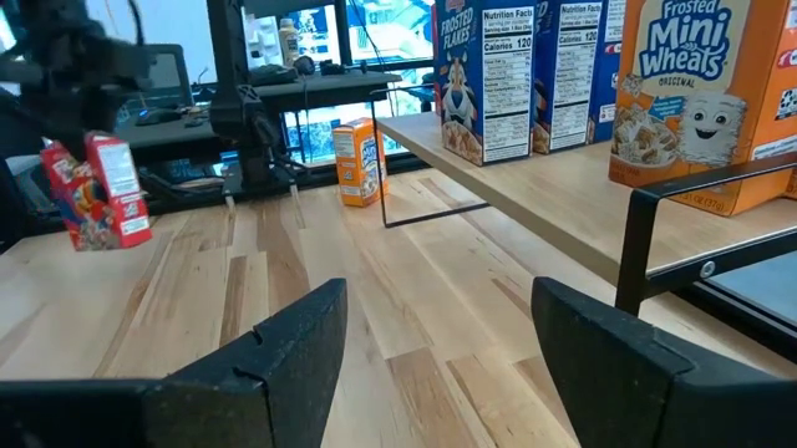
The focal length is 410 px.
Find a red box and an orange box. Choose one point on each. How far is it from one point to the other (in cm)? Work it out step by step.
Red box: pixel (97, 198), depth ~ 45.5 cm
Orange box: pixel (353, 135), depth ~ 58.8 cm
Offset in the image plane ~ 29.3 cm
Depth offset = 58.8 - 45.5 = 13.3 cm
Straight-line distance = sqrt(offset in the image plane**2 + depth offset**2) = sqrt(29.3**2 + 13.3**2) = 32.2 cm
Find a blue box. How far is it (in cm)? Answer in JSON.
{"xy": [486, 26], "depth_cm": 25.1}
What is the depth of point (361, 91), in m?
1.14
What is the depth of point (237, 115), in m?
0.65
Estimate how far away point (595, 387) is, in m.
0.08
